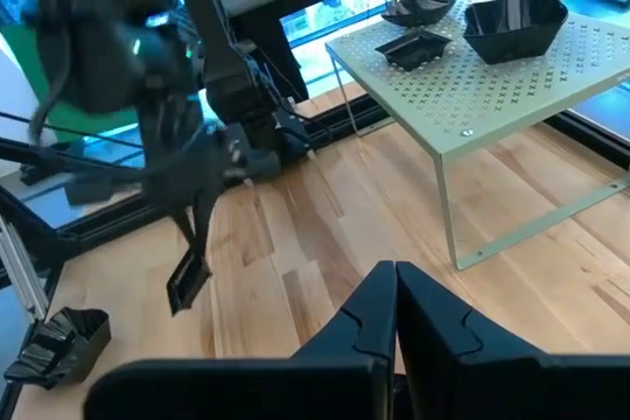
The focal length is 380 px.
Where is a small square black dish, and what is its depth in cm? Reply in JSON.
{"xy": [408, 51], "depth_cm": 40.3}
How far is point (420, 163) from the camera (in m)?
0.528
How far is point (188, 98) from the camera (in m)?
0.331
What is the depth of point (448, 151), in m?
0.287
